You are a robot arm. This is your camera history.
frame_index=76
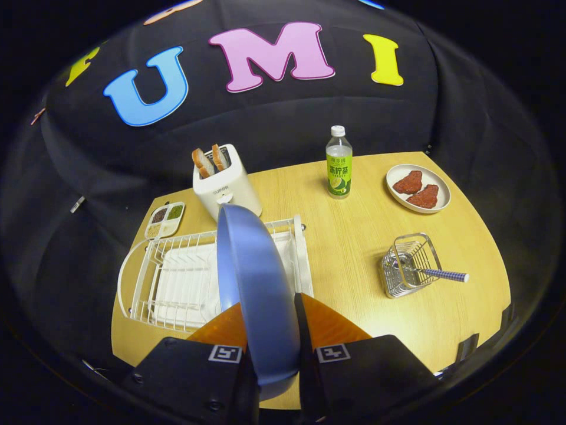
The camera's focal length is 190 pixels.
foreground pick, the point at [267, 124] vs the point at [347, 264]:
The point at [347, 264].
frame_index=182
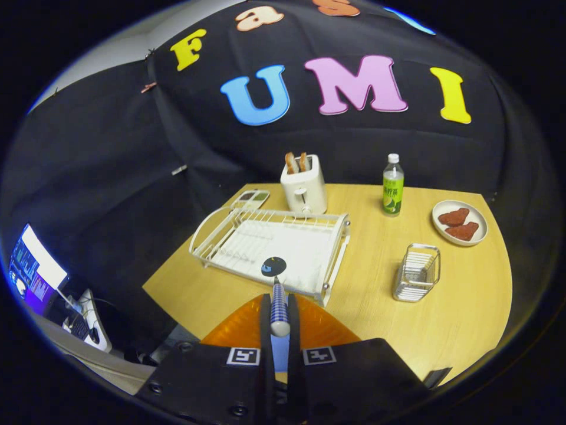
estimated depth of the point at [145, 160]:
32.1 in.
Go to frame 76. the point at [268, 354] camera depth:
2.5 in.
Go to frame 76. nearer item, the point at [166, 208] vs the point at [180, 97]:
The point at [180, 97].
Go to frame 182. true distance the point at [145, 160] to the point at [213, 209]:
21.8 in.
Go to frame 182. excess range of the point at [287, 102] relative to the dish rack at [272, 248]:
5.1 in.
